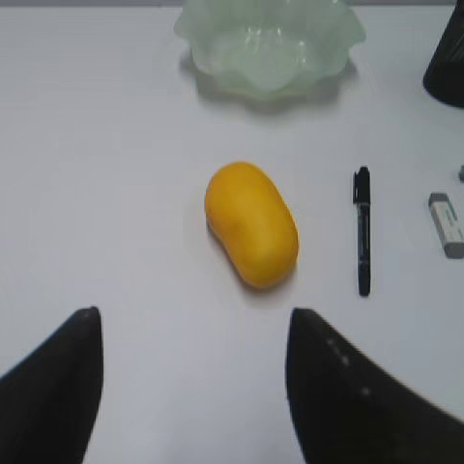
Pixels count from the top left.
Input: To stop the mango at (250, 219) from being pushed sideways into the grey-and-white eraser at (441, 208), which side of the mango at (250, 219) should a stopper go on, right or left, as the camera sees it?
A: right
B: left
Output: A
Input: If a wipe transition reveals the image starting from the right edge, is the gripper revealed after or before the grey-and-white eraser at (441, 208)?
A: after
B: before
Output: A
